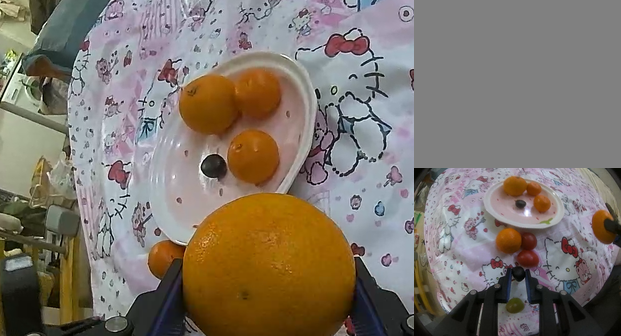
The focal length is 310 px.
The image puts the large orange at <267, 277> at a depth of 3.5in.
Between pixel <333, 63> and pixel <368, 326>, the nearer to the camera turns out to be pixel <368, 326>.
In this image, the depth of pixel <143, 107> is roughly 17.9in.
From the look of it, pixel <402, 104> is 7.0in from the camera.
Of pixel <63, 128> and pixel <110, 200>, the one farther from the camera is pixel <63, 128>.
